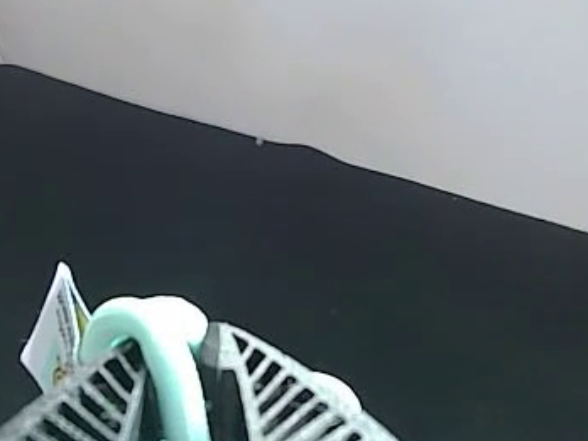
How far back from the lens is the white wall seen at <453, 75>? 511 mm.
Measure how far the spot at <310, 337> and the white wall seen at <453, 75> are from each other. 198 mm.
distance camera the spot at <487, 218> 598 mm.
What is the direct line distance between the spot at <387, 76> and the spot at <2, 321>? 314 mm.
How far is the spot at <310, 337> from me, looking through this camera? 528 mm.
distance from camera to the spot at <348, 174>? 638 mm.
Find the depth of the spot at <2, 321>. 515 mm.
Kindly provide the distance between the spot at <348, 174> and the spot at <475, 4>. 199 mm.
